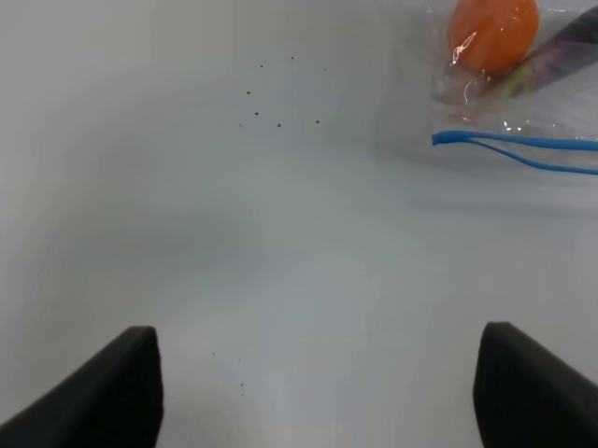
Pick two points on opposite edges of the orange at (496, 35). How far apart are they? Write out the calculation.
True size ~ 5.8 cm
Endpoints: (448, 35), (534, 35)
Size in the image = 534 - 448 = 86 px
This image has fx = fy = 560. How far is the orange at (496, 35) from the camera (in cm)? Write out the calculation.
Depth = focal length * true size / size in the image = 560 * 5.8 / 86 = 37.8 cm
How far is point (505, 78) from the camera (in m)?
0.400
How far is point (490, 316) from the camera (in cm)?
33.8
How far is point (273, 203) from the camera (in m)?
0.369
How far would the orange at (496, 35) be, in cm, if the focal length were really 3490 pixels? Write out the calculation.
Depth = focal length * true size / size in the image = 3490 * 5.8 / 86 = 235.4 cm
